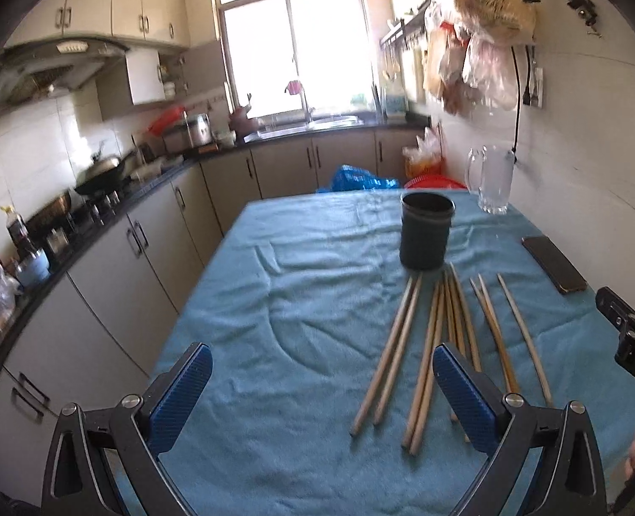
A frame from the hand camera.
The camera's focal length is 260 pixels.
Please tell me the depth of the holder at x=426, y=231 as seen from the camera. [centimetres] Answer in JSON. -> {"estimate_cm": 33.9}
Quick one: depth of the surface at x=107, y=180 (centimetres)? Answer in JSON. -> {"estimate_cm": 90.3}
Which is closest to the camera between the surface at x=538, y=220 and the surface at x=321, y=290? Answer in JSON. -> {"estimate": "surface at x=321, y=290"}
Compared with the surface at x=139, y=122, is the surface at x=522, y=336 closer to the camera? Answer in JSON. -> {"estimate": true}
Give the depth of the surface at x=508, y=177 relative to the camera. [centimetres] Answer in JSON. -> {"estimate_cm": 46.0}
